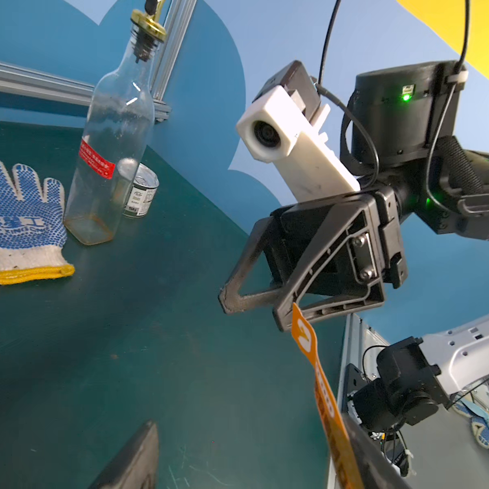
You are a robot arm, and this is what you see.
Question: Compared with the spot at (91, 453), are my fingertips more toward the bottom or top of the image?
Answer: top

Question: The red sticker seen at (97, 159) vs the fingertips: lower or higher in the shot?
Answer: higher

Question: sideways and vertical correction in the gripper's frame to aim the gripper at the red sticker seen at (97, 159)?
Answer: left 172 mm, then up 49 mm

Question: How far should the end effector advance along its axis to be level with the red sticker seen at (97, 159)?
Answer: approximately 268 mm

